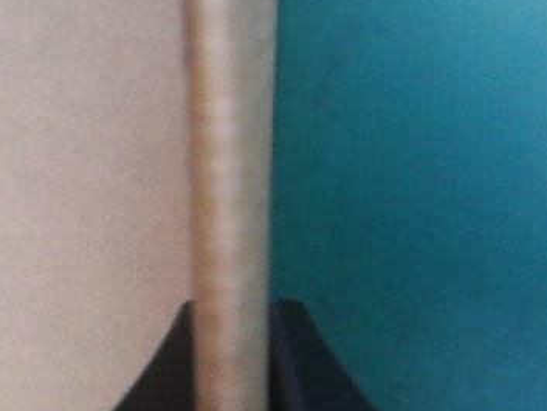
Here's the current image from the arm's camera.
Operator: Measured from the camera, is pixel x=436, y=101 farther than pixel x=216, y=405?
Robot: yep
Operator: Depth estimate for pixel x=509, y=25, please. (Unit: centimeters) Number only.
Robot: 13.2
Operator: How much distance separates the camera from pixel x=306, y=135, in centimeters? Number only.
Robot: 14.9
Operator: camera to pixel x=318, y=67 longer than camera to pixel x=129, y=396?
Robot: yep
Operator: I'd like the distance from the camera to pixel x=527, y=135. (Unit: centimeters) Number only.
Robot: 13.7
